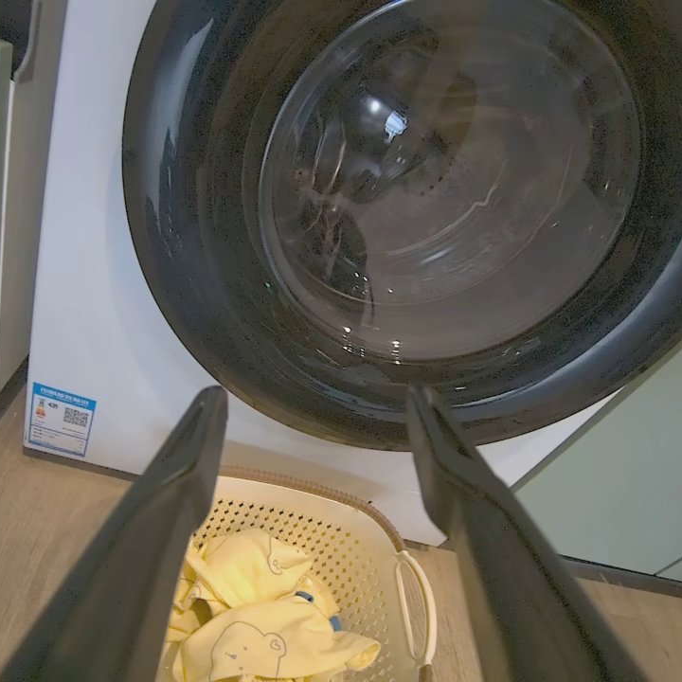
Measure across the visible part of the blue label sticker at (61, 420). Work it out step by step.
Real span ≈ 6.9 cm
Edge pixels: (29, 412), (90, 428)
Span in pixels = √((90 - 29)² + (428 - 412)²) = 63 px
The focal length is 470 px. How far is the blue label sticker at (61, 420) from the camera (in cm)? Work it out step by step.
Distance = focal length × real span / span in pixels = 470 × 6.9 / 63 = 51.5 cm
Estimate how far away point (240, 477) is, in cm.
52.7
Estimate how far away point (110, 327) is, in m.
0.449
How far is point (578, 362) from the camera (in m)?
0.442
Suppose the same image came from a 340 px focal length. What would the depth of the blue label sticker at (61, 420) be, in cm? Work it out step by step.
Distance = focal length × real span / span in pixels = 340 × 6.9 / 63 = 37.2 cm
